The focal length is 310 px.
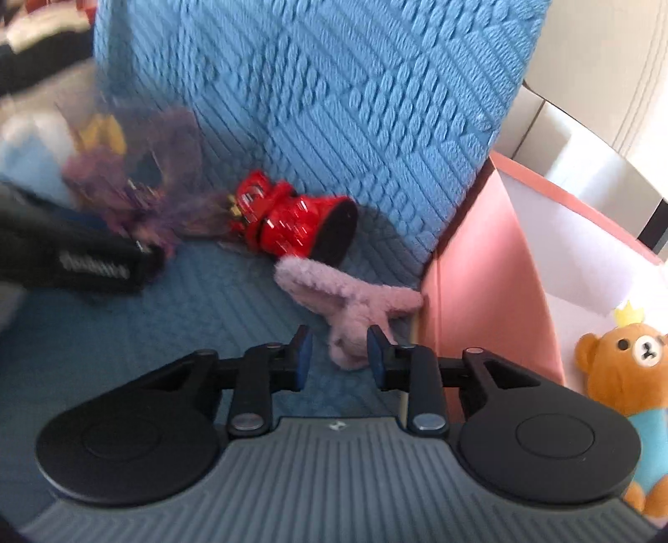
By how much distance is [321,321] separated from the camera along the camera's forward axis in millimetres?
200

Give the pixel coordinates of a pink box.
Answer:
[480,284]

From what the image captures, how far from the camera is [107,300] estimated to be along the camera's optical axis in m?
0.164

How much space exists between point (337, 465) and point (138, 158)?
25.0 cm

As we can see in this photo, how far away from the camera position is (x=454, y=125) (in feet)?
0.513

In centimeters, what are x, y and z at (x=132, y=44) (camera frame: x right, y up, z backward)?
(-16.6, 17.3, -16.0)

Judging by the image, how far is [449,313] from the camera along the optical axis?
17.9 centimetres

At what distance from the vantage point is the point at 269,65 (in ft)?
0.547

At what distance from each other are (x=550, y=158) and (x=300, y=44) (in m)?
0.906

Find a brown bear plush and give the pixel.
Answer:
(635, 368)

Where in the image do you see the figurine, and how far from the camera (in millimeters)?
(288,226), 191 millimeters

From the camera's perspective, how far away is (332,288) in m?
0.173

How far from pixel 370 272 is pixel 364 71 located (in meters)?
0.145

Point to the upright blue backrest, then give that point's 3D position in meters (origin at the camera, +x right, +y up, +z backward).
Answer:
(334,96), at (-0.002, 0.099, -0.171)

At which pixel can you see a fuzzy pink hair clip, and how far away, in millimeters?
(351, 301), 177 millimeters

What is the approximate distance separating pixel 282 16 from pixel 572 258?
1.054 ft

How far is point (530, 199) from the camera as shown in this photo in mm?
211

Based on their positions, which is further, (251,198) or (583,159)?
(583,159)

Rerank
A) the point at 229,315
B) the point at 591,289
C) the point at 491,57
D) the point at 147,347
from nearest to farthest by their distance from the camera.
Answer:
the point at 491,57 < the point at 147,347 < the point at 229,315 < the point at 591,289

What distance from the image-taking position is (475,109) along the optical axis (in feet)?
0.479

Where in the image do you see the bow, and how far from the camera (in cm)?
(125, 188), 18.3 cm

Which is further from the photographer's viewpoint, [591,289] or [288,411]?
[591,289]

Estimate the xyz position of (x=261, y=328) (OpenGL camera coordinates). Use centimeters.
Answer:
(-4.9, -4.4, -18.8)
